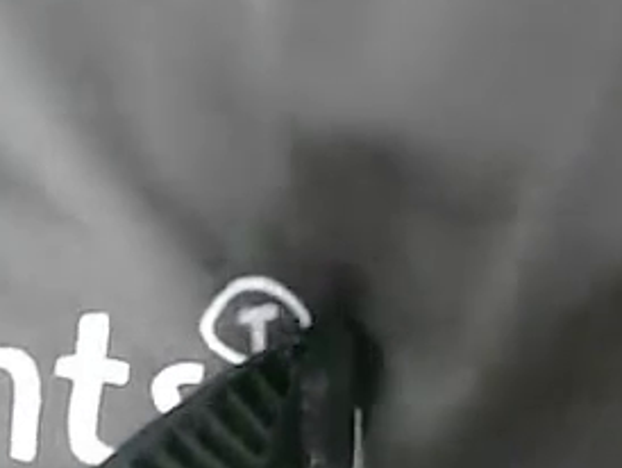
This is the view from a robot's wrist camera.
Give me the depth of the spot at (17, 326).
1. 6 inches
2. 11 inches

1

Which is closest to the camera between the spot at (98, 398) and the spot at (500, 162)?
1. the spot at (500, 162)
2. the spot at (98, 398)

1

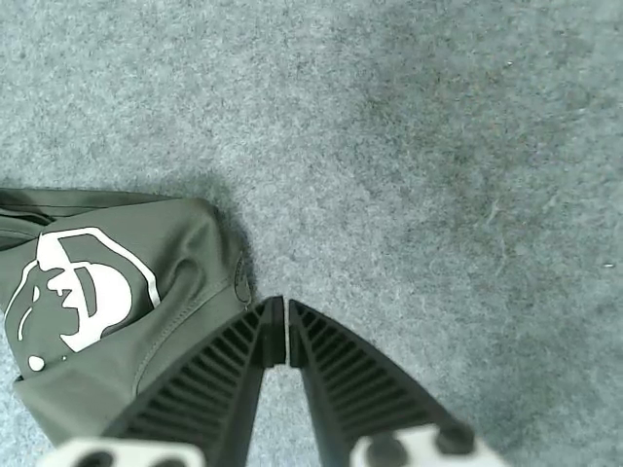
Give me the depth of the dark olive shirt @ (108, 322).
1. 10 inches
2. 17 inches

1

